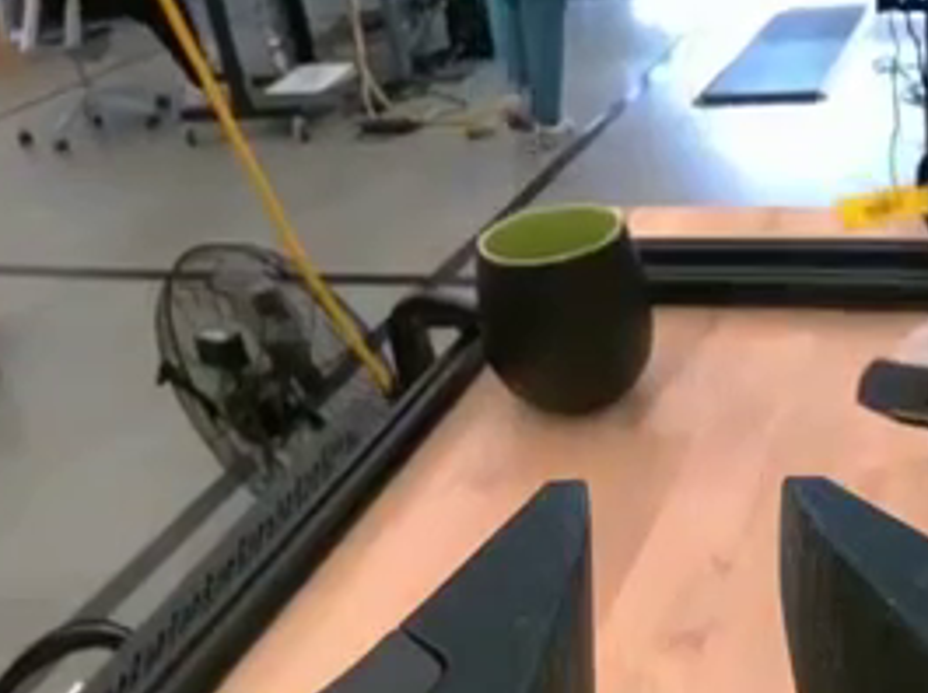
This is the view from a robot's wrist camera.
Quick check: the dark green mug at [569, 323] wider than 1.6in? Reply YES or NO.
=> YES
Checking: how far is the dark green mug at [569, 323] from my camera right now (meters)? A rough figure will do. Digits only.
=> 0.63
